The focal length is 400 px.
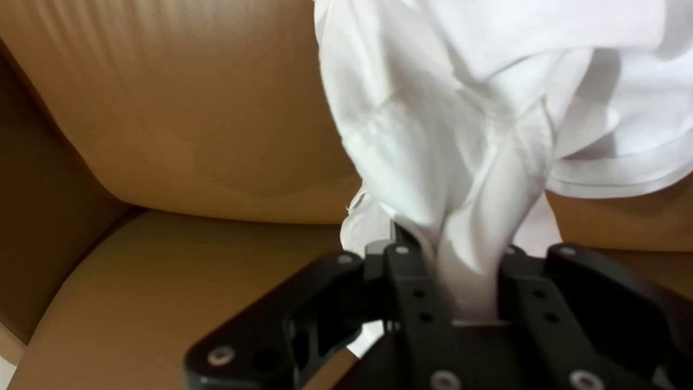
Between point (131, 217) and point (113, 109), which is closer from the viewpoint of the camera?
point (113, 109)

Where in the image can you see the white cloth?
(459,135)

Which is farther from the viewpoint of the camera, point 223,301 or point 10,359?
point 10,359

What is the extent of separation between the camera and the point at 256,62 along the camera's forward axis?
0.509 m

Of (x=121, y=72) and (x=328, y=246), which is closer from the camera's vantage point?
(x=121, y=72)

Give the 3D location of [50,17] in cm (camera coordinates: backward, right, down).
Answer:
(-52.9, -39.7, -23.8)

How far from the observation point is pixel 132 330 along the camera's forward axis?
64.0cm

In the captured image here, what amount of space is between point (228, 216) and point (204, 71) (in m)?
0.299

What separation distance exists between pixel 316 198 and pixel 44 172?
1.537 ft

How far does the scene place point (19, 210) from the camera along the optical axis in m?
0.649

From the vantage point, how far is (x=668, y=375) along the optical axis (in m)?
0.091

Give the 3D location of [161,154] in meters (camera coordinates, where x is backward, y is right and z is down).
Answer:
(-0.653, -0.307, -0.068)

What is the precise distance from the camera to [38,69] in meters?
0.591

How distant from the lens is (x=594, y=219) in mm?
557

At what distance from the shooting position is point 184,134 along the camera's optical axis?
61.0 centimetres

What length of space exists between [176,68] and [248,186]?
0.216m

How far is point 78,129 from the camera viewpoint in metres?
0.658

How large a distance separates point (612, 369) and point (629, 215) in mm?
572
